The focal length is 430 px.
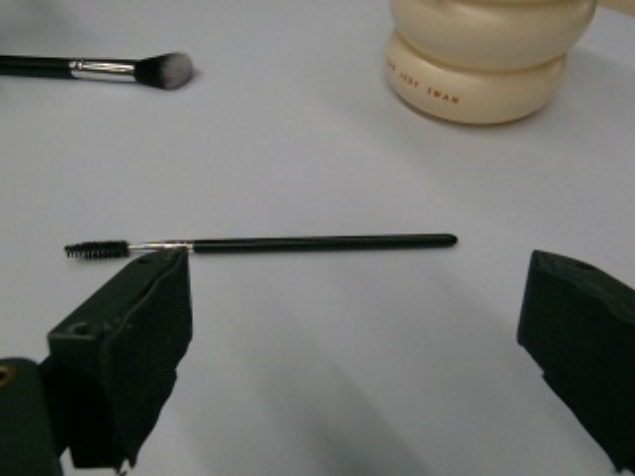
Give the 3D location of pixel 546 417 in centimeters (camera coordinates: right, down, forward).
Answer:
(7.5, 5.9, 14.2)

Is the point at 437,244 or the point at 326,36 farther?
the point at 326,36

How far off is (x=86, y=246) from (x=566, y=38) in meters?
0.243

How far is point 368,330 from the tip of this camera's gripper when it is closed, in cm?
6.0

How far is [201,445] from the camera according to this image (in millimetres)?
140

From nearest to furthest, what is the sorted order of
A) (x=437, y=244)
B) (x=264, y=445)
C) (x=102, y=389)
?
1. (x=102, y=389)
2. (x=264, y=445)
3. (x=437, y=244)

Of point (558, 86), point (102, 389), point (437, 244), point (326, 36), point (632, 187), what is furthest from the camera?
point (326, 36)

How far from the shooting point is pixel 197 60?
0.299m

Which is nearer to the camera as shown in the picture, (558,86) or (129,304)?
(129,304)

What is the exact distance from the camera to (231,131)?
0.807ft

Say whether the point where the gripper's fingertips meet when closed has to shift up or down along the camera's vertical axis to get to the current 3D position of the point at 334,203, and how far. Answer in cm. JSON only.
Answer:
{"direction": "up", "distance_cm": 2.3}

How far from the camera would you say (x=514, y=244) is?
18.8cm

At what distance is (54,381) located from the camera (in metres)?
0.064

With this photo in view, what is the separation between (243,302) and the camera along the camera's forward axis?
174mm

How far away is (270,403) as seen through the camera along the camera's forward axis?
148 mm

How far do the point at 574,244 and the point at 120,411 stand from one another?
18.8 centimetres

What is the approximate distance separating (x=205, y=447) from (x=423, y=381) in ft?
0.252

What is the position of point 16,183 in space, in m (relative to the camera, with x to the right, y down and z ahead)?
(-0.160, -0.029, 0.226)

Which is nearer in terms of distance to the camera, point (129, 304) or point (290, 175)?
point (129, 304)

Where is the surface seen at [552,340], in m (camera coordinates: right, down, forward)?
(0.048, 0.021, 0.088)

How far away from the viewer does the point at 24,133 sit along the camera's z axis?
0.832 ft

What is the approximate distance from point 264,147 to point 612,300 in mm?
189

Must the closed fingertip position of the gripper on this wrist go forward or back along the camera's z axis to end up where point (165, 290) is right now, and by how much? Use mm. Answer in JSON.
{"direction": "back", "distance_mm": 30}

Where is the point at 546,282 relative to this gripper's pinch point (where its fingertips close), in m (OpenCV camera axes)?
(0.039, 0.003, -0.024)

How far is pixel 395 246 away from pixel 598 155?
125 mm

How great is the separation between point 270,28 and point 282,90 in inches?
3.45

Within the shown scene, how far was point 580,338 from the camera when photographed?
0.262 feet
